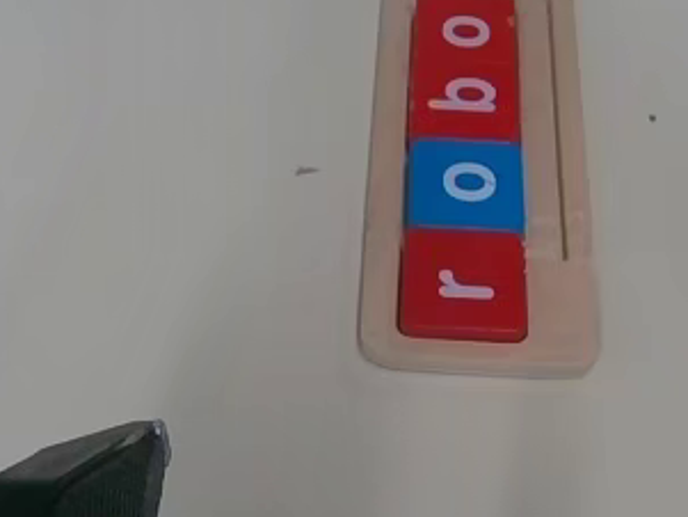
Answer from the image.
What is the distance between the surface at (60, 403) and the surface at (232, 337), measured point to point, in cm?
4.4 cm.
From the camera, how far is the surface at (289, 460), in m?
0.208 m.
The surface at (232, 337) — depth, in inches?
8.9 in.
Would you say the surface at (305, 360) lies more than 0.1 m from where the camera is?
Yes.
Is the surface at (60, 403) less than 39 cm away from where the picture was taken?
Yes.
